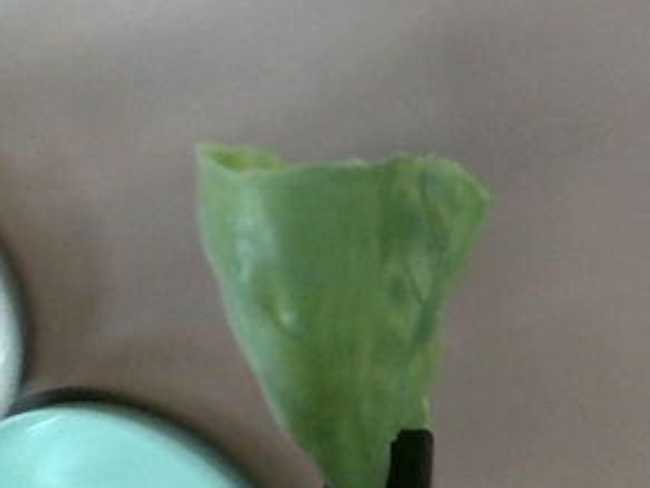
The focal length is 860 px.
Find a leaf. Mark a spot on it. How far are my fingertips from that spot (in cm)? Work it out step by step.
Where the fingertips would meet: at (384, 471), depth: about 16.4 cm
Leaf: at (335, 259), depth: about 13.9 cm
Forward = object depth - fingertip depth = 13.9 - 16.4 = -2.5 cm
Right of the fingertips: about -0.6 cm
Down from the fingertips: about -4.3 cm
Total distance = sqrt(forward^2 + right^2 + down^2) = sqrt((-2.5)^2 + (-0.6)^2 + (-4.3)^2) = 5.0 cm
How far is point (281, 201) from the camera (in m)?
0.138
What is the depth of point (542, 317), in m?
0.365
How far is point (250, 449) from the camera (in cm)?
44.0
